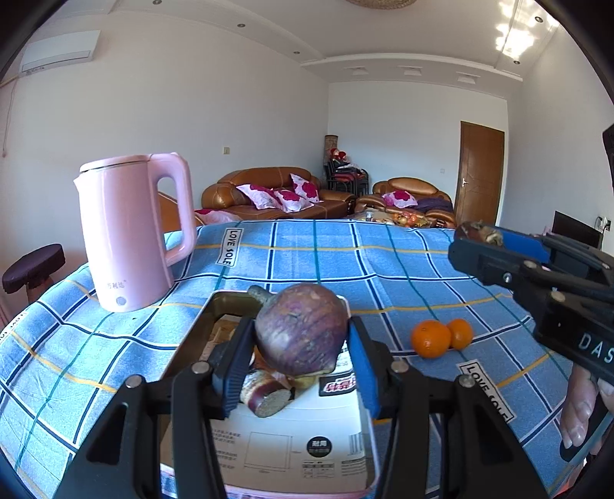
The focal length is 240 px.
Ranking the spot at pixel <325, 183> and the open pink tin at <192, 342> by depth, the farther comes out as the spot at pixel <325, 183>.
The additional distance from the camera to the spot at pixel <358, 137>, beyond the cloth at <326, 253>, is 351.1 centimetres.
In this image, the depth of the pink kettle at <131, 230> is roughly 25.5 centimetres.
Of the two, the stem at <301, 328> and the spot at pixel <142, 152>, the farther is the spot at pixel <142, 152>.
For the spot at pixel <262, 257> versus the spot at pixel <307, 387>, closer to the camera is the spot at pixel <307, 387>.
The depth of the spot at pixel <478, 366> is 19.2 centimetres.
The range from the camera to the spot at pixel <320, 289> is 11.2 centimetres.
